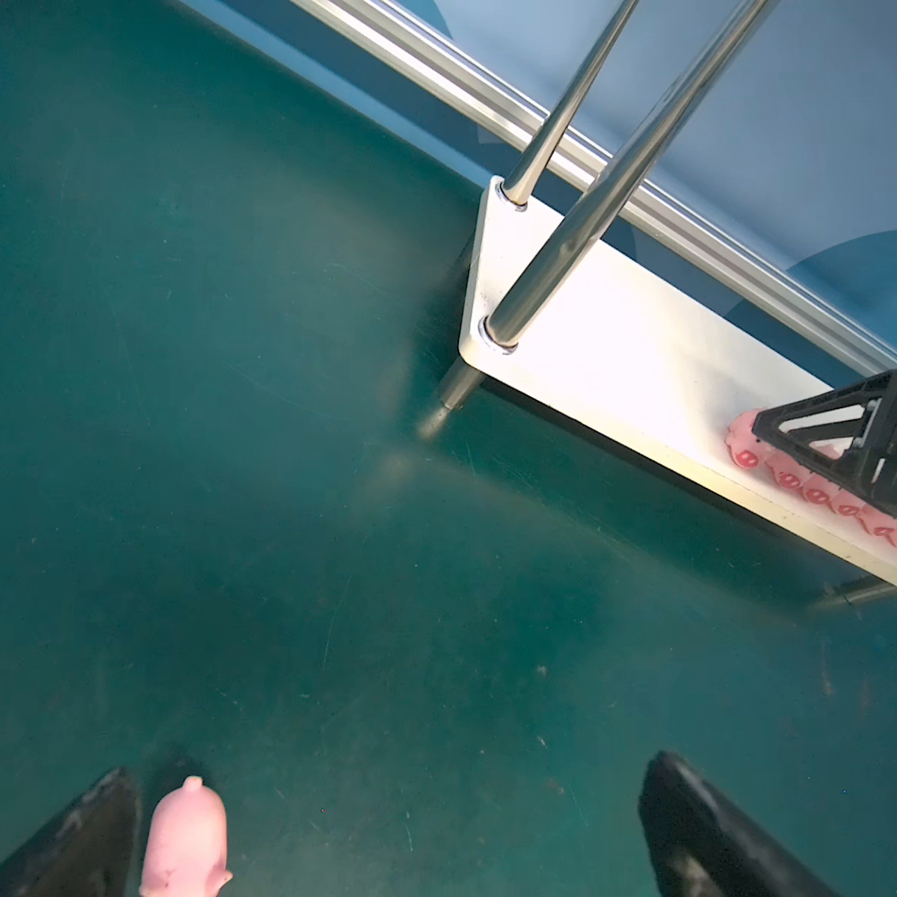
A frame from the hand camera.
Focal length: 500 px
If a wiper moved leftward across the whole photo, which would it pass later, the pink pig at (185, 864) or the metal post at (588, 219)?
Answer:
the pink pig
If a tape measure were stretched from the metal post at (588, 219) to the pink pig at (185, 864), which way would it unroll in the image, right or left?
Answer:
left
